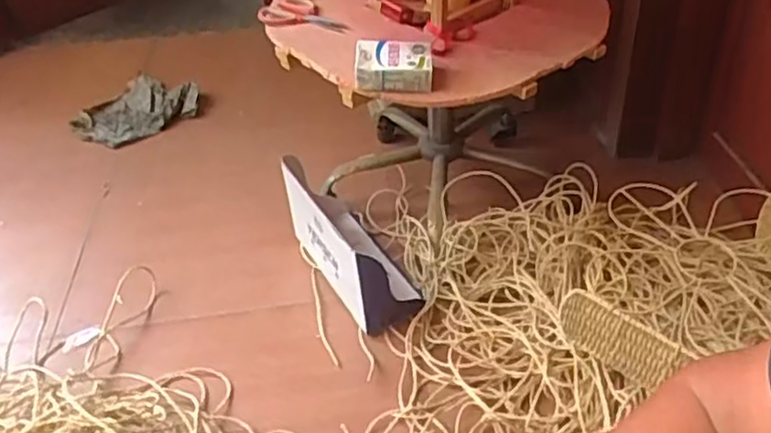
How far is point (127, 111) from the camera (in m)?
1.63
